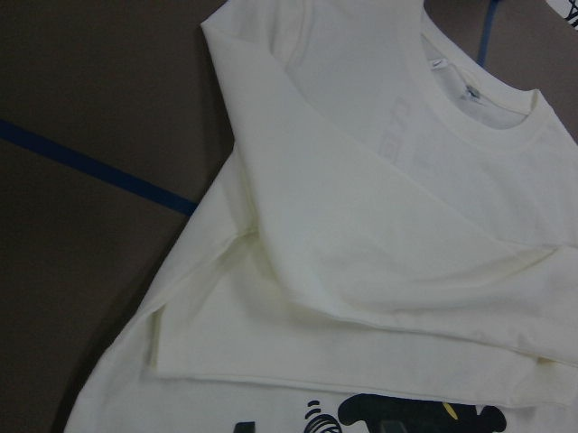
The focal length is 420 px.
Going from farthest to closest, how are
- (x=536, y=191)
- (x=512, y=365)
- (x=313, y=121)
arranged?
(x=536, y=191) → (x=512, y=365) → (x=313, y=121)

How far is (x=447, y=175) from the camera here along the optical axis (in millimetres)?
373

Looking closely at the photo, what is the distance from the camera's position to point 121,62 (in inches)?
10.32

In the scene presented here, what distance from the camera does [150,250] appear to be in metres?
0.25

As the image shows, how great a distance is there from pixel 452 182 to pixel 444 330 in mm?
129

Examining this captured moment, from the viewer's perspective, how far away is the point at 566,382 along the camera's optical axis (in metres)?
0.37

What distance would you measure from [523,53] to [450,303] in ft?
0.96

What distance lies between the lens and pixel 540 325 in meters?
0.39

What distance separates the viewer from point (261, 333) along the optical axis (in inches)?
10.83

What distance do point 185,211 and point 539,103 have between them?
40.0 centimetres

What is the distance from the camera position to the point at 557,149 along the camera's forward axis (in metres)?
0.45

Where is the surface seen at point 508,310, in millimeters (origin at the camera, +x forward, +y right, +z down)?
(375, 195, 82)

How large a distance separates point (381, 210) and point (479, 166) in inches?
5.03

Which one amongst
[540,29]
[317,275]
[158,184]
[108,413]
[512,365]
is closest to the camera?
[108,413]

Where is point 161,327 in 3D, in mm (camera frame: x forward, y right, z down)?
(248, -76, 64)

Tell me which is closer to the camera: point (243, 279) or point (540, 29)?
point (243, 279)

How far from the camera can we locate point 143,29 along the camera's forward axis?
27.1 cm

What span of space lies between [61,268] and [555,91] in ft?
1.68

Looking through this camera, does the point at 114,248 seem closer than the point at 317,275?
Yes

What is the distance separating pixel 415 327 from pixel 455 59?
0.26 m

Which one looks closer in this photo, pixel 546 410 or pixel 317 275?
pixel 317 275

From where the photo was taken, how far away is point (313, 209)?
0.31m

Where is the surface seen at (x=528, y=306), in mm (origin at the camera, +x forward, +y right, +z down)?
(387, 221, 81)
